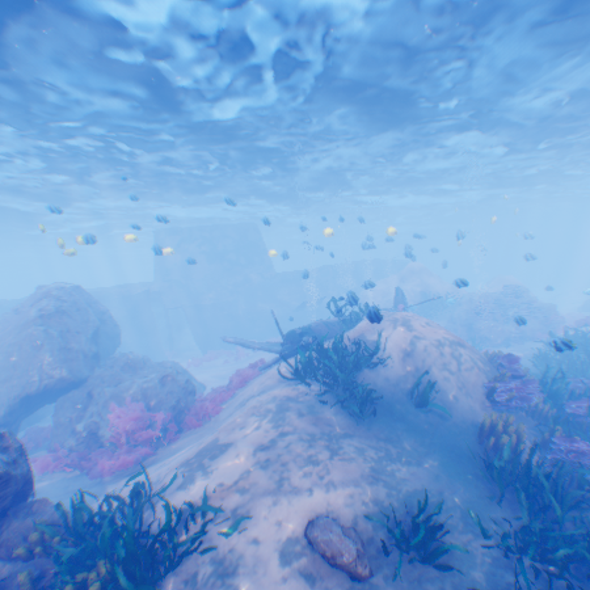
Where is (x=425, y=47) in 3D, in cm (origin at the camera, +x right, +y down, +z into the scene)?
(452, -848, 1409)

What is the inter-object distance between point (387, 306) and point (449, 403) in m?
22.0

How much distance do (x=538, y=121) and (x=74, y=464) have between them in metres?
26.3

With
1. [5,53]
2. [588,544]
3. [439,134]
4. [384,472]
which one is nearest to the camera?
[588,544]

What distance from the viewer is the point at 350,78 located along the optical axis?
1601 centimetres

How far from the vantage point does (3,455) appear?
25.7 ft

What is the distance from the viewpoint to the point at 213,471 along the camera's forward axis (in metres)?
8.69

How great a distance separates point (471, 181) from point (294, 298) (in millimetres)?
18996

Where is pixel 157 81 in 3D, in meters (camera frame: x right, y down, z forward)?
(-4.87, -7.70, 15.62)

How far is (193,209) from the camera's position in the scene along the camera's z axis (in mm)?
40235

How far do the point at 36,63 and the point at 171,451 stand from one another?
12813 millimetres

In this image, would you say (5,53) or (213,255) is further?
(213,255)

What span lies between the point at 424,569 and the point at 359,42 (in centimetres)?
1451

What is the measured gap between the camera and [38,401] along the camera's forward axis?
15571 millimetres

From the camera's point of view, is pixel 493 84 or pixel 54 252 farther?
pixel 54 252

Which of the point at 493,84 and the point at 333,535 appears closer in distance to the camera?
the point at 333,535

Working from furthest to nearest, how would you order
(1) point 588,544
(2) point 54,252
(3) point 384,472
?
(2) point 54,252
(3) point 384,472
(1) point 588,544

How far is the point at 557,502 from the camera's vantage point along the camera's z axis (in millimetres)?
7952

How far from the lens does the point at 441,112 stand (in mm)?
19897

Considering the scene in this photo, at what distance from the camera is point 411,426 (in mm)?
10407

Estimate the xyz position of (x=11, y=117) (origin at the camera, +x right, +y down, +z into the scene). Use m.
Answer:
(-11.38, -7.19, 18.00)

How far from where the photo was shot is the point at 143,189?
31.4m

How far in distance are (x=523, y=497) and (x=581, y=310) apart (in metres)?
36.7
